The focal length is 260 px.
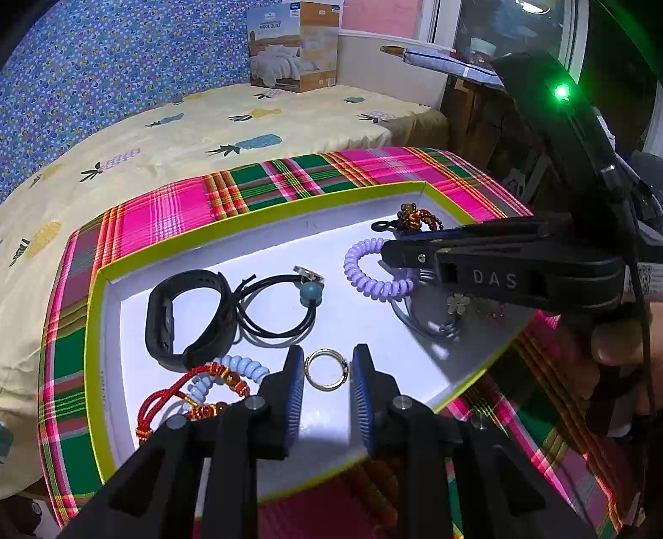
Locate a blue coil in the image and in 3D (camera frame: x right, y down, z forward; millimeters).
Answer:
[211,388], at (-62, 60, 114)

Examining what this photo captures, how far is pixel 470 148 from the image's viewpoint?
2.828ft

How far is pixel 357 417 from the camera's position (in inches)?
4.49

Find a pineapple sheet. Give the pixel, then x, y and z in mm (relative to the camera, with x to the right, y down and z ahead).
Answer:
(246, 121), at (-250, -446, 658)

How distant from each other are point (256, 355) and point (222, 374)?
2.5cm

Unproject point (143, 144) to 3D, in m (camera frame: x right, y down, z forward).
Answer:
(-0.553, -0.385, 0.561)

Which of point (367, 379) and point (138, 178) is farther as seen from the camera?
point (138, 178)

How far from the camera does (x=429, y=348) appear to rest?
0.144 meters

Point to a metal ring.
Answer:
[326,369]

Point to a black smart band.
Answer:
(186, 315)

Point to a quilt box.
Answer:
(294,44)

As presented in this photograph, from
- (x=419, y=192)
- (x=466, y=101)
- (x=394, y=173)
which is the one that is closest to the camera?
(x=419, y=192)

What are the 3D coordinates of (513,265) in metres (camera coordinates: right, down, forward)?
(0.064, -0.003, 0.076)

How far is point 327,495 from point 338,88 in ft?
4.965

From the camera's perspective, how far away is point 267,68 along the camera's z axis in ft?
3.449

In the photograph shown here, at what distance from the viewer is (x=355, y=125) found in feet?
2.207

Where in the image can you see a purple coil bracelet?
(373,269)

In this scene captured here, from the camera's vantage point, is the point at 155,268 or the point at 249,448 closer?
the point at 249,448

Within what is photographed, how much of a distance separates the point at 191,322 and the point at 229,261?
0.052 metres

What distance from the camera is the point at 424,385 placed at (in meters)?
0.128

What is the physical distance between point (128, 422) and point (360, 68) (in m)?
1.546

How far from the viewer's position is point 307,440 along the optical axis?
0.339 feet

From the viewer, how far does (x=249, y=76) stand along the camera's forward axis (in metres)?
1.145
